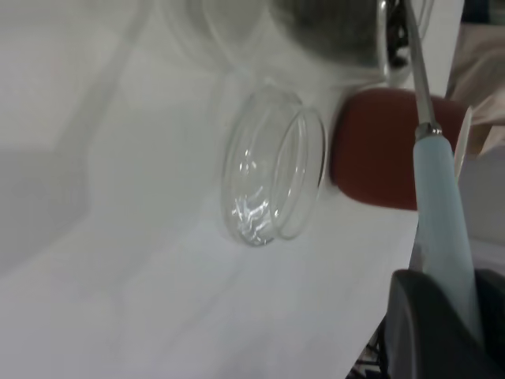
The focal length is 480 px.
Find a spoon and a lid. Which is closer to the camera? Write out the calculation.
Spoon: pixel (442, 205), depth ≈ 12.0 cm
Lid: pixel (272, 177), depth ≈ 29.0 cm
Compare the depths: 12.0 < 29.0
Answer: spoon
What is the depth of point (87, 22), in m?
0.15
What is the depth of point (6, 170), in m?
0.14
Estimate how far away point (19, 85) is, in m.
0.14
